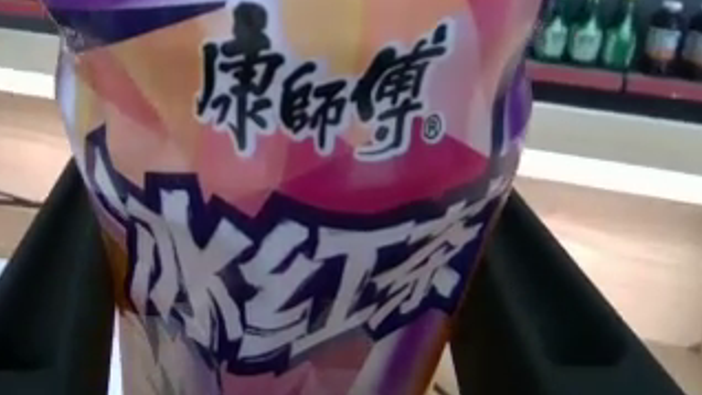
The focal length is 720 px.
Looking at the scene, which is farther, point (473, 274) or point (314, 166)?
point (473, 274)

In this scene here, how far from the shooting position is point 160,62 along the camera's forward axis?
0.067 metres

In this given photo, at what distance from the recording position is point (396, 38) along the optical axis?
0.068m

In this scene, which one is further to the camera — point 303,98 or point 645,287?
point 645,287

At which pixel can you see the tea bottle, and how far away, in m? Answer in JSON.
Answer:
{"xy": [292, 157], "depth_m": 0.072}

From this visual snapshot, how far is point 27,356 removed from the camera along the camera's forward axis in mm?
78

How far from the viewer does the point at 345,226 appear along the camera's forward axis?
0.255 ft

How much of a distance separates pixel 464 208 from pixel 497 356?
0.072ft

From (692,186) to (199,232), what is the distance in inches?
18.27

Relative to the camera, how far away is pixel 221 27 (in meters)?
0.065

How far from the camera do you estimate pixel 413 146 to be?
75mm

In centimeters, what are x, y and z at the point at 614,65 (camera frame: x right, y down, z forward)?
(58.7, -30.4, 176.0)

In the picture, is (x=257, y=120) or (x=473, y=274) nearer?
(x=257, y=120)

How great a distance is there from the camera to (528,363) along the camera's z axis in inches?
3.33

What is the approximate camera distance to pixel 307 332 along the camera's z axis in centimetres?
8.5

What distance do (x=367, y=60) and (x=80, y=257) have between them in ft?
0.153

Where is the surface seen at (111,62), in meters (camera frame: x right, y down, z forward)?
(-0.024, -0.014, 0.069)
